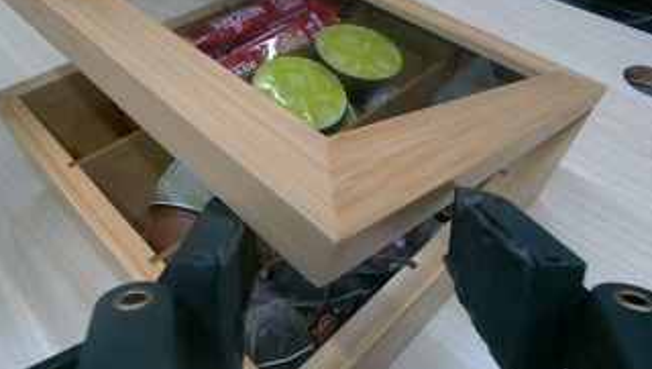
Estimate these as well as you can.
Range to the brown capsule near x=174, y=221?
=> Approximately 200 mm
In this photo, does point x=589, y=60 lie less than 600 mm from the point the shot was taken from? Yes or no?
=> Yes
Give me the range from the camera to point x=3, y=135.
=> Approximately 312 mm
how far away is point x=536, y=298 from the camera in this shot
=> Approximately 71 mm
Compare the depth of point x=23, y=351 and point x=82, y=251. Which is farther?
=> Point x=82, y=251
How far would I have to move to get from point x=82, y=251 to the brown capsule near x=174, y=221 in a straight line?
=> Approximately 92 mm
